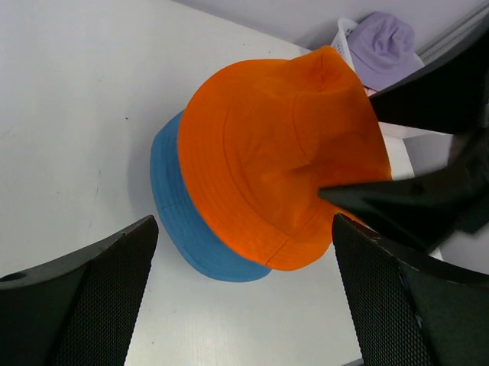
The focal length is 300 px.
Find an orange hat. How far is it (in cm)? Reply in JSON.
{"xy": [273, 131], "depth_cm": 22.9}
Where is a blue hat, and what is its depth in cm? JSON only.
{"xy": [208, 255], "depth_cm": 32.7}
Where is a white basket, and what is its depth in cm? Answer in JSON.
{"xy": [347, 26], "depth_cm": 70.3}
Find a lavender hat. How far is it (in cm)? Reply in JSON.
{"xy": [380, 43], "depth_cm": 71.2}
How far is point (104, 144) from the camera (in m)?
0.424
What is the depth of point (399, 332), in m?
0.086
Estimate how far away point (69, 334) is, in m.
0.077
